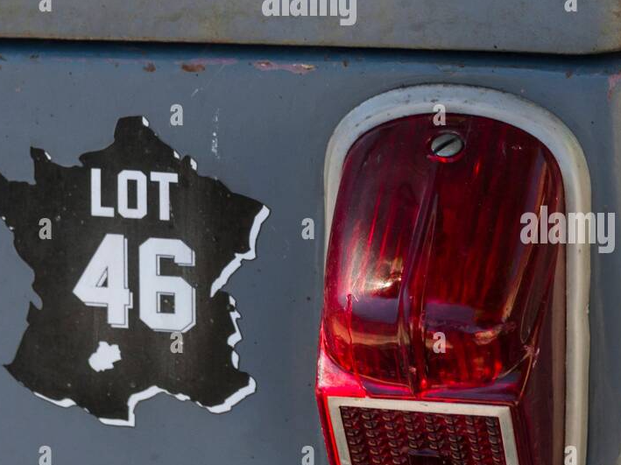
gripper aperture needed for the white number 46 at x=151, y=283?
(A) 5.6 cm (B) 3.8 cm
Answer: (B) 3.8 cm
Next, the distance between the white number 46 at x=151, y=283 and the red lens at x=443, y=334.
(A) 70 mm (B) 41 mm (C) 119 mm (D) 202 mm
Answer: (C) 119 mm
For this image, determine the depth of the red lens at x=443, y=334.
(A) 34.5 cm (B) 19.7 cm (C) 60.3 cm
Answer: (C) 60.3 cm
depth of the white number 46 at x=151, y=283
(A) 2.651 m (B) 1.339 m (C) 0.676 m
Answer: (C) 0.676 m
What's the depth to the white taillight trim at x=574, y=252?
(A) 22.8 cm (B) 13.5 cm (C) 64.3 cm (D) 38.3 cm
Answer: (C) 64.3 cm
